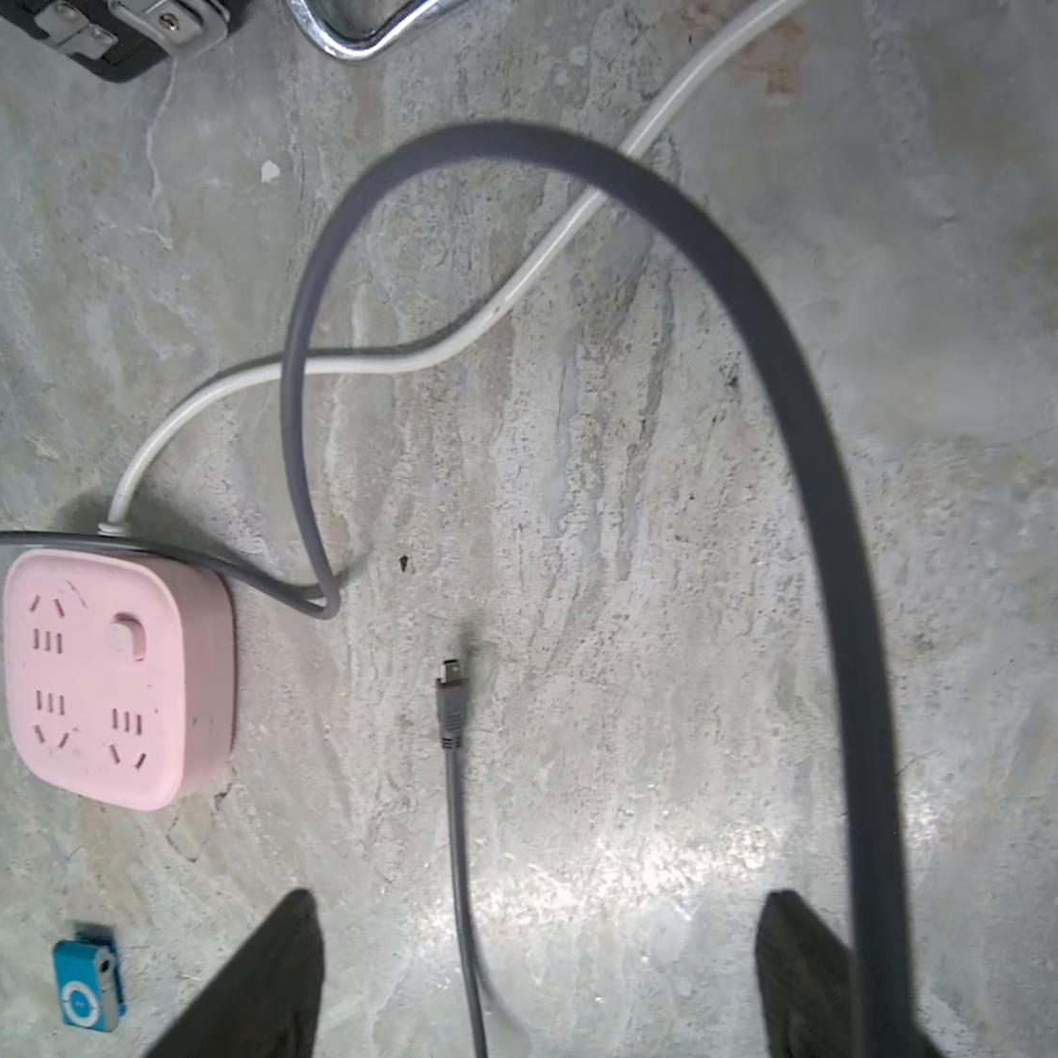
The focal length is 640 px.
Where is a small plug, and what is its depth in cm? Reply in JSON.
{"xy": [450, 693], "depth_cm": 24.9}
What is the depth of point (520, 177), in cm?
22.5
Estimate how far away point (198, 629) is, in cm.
26.0
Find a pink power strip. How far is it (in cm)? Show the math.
Position in the image: (120, 677)
Edge pixels: (120, 555), (120, 805)
Apparent size = 805 - 555 = 250 px
Actual size ≈ 9.8 cm
Distance = focal length * actual size / apparent size = 640 * 9.8 / 250 = 25.1 cm
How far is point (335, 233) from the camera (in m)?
0.243
